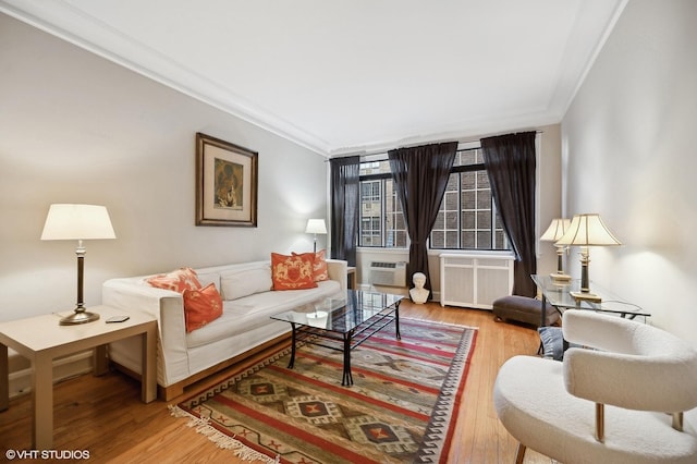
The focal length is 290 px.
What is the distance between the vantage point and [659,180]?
154 cm

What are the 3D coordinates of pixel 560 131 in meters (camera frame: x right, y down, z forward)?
(2.77, -1.32, 3.86)

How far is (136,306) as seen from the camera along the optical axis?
2062mm

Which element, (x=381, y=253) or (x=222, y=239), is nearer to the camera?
(x=222, y=239)

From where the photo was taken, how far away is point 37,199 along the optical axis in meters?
2.08

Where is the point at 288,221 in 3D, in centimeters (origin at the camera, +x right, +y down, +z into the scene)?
(-92, -16, 448)

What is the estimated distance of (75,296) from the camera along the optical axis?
2.26 m

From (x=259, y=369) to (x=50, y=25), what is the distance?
2942mm

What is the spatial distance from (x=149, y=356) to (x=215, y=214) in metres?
1.76

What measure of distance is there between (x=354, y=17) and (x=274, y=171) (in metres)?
2.43

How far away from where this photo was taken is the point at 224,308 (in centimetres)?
262

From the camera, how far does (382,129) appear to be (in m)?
4.45

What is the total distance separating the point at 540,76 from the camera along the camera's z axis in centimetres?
300

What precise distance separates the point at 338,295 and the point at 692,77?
2.90 m

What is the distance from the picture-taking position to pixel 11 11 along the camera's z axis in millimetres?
1936

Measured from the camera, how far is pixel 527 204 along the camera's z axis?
396 centimetres

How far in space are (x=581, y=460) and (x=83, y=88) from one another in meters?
3.61

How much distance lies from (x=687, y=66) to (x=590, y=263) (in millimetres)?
1829

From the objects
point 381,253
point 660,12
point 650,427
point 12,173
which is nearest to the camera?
point 650,427

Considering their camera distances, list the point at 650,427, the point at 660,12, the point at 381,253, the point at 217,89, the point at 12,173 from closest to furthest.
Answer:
the point at 650,427 < the point at 660,12 < the point at 12,173 < the point at 217,89 < the point at 381,253

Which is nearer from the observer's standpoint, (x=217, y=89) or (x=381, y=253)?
(x=217, y=89)

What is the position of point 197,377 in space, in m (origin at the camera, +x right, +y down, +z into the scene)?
(-1.09, 1.05, 2.12)

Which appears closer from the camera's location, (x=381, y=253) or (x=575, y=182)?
(x=575, y=182)
